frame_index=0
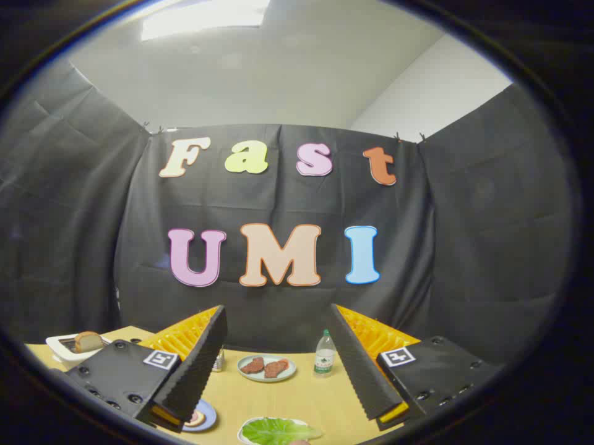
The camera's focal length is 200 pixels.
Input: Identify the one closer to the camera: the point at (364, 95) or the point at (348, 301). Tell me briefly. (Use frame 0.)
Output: The point at (348, 301) sits closer.
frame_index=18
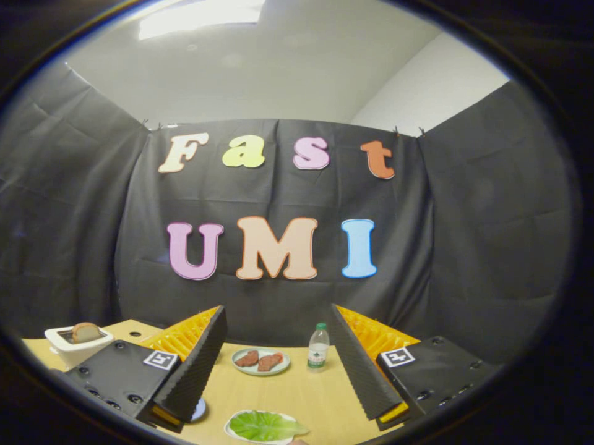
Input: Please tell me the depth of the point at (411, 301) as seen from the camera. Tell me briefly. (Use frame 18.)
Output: 831 millimeters.
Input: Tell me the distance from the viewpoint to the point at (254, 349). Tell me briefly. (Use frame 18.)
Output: Depth: 619 millimeters.
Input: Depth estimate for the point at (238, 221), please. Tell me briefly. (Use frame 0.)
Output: 914 millimeters, roughly.
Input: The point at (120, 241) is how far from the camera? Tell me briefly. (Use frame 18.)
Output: 812 millimeters, roughly.
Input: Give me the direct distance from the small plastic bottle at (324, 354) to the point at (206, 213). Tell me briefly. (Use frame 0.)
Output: Around 849 millimeters.
